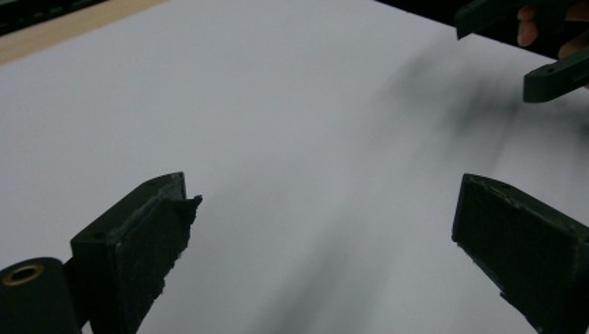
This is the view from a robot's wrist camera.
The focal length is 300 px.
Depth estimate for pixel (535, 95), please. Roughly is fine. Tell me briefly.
19 cm or so.

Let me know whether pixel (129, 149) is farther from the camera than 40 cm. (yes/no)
no

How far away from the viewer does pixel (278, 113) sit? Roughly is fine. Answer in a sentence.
It's about 28 cm away.

